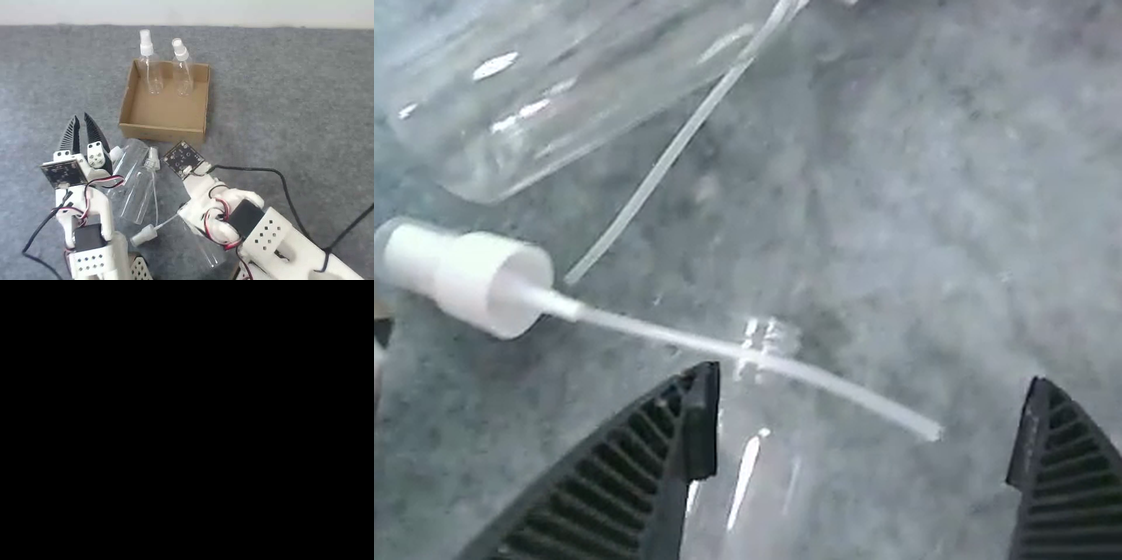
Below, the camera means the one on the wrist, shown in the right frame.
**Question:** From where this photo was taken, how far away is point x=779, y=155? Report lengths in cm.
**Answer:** 20.1 cm

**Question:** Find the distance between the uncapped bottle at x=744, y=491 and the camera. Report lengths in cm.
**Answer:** 19.4 cm

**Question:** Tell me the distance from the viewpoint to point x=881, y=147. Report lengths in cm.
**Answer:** 19.8 cm

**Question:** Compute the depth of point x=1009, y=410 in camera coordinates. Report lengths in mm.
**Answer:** 187 mm

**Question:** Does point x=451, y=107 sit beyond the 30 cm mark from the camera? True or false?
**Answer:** false

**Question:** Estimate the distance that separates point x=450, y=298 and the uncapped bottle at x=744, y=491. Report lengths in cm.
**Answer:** 8.8 cm

